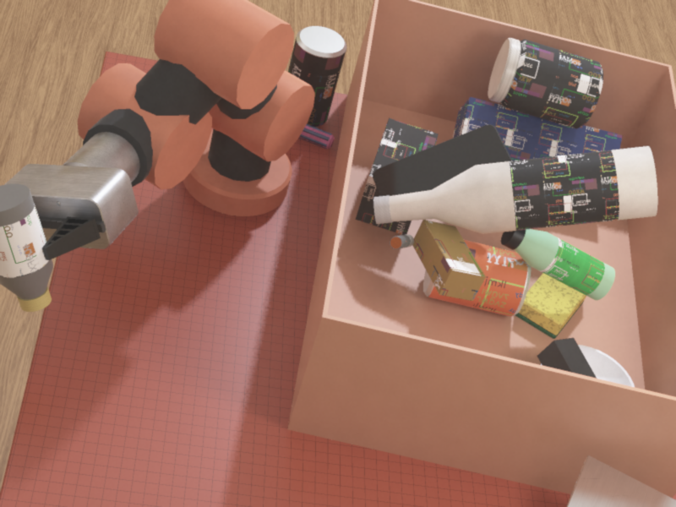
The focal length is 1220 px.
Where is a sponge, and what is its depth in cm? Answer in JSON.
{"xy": [550, 305], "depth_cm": 141.9}
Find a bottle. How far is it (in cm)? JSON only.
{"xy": [536, 193], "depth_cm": 129.1}
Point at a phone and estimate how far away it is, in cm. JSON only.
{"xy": [441, 162], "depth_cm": 142.2}
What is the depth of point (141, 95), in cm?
129.3
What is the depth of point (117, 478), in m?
1.153
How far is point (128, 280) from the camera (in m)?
1.341
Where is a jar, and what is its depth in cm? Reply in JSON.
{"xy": [546, 82], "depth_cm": 149.6}
